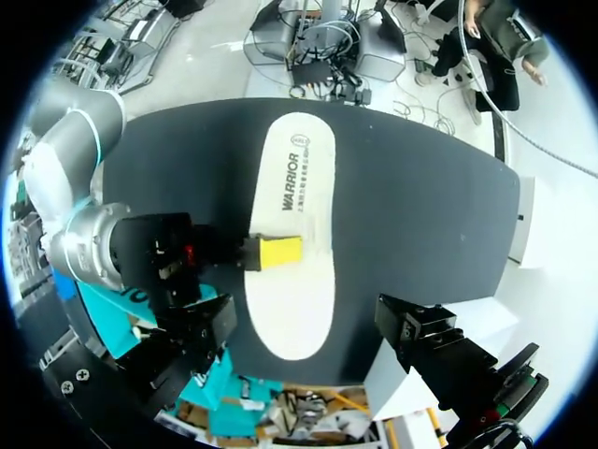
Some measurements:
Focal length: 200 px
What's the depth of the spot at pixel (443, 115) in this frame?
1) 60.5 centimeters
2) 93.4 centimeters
2) 93.4 centimeters
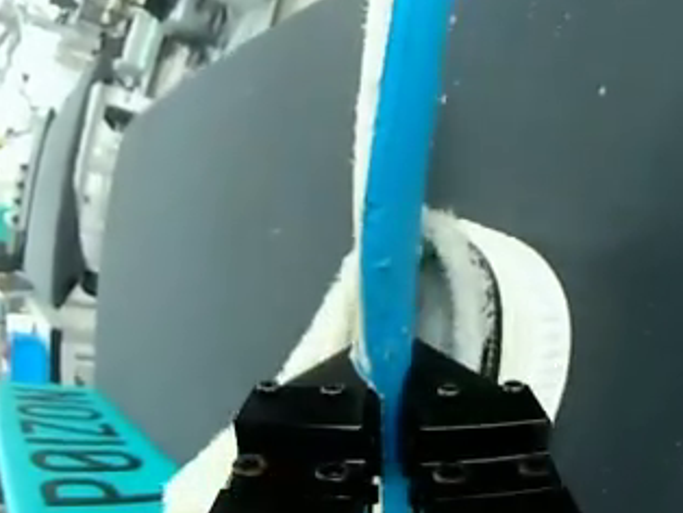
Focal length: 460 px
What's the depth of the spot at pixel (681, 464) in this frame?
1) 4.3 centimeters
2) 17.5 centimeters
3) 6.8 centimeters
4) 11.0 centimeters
4) 11.0 centimeters
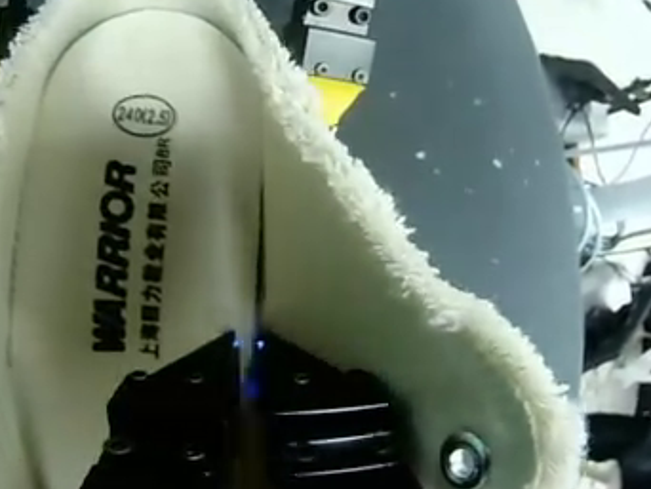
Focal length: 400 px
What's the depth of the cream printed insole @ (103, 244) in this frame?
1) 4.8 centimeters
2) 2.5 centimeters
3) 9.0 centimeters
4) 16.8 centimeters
3) 9.0 centimeters
